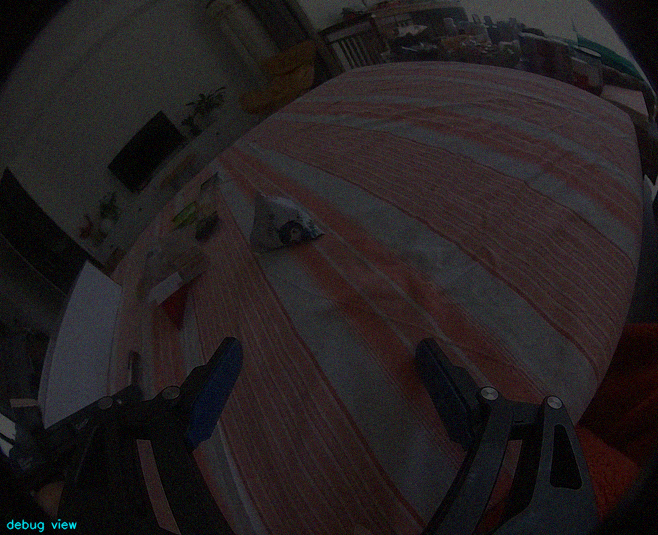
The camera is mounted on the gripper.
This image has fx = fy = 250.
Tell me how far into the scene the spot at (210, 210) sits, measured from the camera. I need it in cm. 31.7 centimeters.
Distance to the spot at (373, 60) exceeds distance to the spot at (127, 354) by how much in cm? 124.7 centimeters.
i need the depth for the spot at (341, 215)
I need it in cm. 20.5 centimeters.
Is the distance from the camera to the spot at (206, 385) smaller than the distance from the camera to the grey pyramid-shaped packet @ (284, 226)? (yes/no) Yes.
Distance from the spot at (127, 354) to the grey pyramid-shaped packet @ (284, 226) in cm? 28.9 centimeters.
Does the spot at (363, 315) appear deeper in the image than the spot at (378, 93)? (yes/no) No.
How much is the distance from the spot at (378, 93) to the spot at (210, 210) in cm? 33.7 centimeters.
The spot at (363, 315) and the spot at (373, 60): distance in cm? 223.9 centimeters.
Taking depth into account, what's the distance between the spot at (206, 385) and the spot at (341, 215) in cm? 16.5 centimeters.
